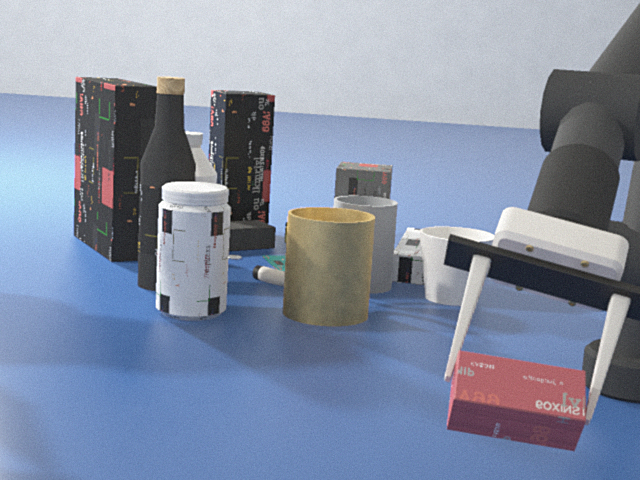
**I need the actual distance from the box at pixel (517, 400) to the mug at pixel (328, 266), not the on-screen one. Use a full sentence.**
The segment joining the box at pixel (517, 400) and the mug at pixel (328, 266) has a length of 0.48 m.

**depth from camera for the mug at pixel (328, 266)
Use a full sentence.**
The distance from the camera to the mug at pixel (328, 266) is 1.02 m.

**is the camera less than 0.43 m away from the box at pixel (517, 400)
Yes or no?**
no

